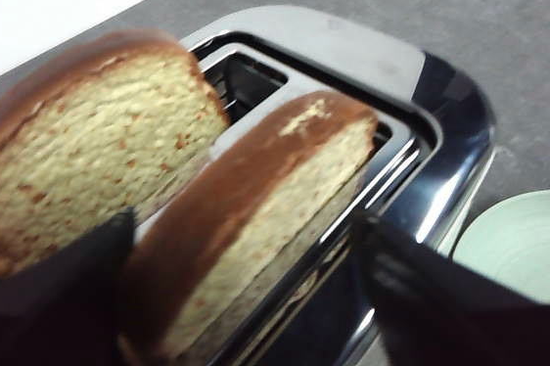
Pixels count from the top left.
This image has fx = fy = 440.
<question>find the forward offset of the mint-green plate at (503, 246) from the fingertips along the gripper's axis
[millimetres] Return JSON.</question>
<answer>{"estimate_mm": 158}</answer>
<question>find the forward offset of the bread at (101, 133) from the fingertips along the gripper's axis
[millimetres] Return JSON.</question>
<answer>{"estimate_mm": 39}</answer>
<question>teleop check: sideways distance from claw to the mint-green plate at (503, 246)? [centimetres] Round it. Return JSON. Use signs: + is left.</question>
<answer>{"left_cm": -19}</answer>
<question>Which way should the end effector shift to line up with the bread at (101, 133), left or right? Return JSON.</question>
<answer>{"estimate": "left"}</answer>
